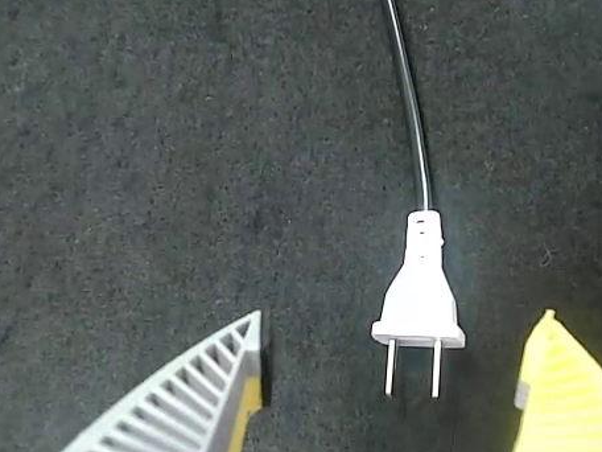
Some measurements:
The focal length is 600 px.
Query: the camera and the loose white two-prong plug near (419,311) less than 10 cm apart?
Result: nope
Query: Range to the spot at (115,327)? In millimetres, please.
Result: 182 mm
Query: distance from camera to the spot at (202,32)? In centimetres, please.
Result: 20.2 cm
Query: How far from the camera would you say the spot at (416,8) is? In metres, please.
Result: 0.199 m
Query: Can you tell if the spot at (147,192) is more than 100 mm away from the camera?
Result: yep
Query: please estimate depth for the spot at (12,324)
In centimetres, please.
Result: 18.4 cm
